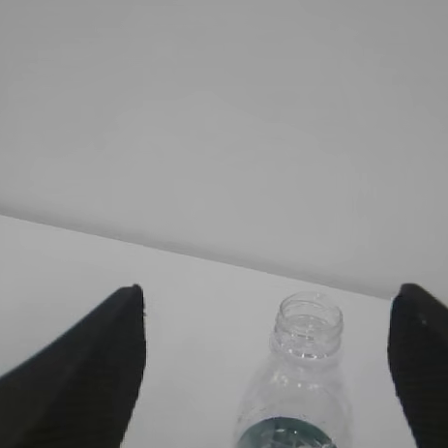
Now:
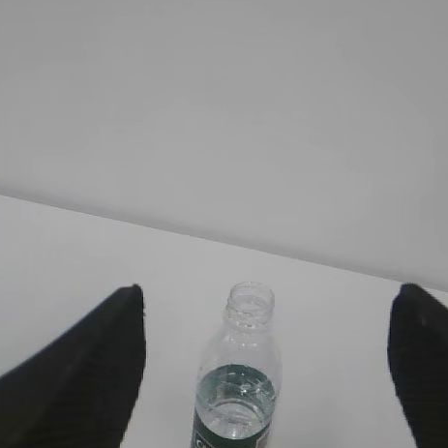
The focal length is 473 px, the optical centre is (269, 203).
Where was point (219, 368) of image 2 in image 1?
[263, 421]
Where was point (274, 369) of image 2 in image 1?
[343, 424]
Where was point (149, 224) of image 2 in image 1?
[181, 252]
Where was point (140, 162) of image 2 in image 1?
[172, 180]
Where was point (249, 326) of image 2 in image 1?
[307, 356]
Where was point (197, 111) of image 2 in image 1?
[236, 119]
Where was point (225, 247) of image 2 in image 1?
[267, 277]
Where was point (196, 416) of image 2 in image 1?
out of view
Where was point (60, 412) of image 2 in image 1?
on the gripper
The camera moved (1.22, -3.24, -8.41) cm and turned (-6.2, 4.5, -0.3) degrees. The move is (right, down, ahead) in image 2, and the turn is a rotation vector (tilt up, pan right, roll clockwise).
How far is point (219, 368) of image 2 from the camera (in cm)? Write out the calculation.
In image 1: (263, 421)
Lens distortion: small
Corrected for the turn = (263, 421) rotated by (6.2, -4.5, 0.3) degrees = (226, 362)
Disparity in x = 226 - 219 = 7 px, too small to triangulate
Depth ~ 30.3 cm
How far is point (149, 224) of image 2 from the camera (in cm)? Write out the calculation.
In image 1: (181, 252)
Lens distortion: small
Corrected for the turn = (181, 252) rotated by (6.2, -4.5, 0.3) degrees = (142, 200)
Disparity in y = 200 - 224 = -24 px
Pixels from centre = 200 - 203 = -3 px
Depth = (focal length * move down - pixels from centre * move ahead) / disparity = (473 * (-3.24) - (-3) * (-8.41)) / (-24) = (-1532.52 - 25.23) / (-24) = -1557.75 / (-24) = 64.9 cm
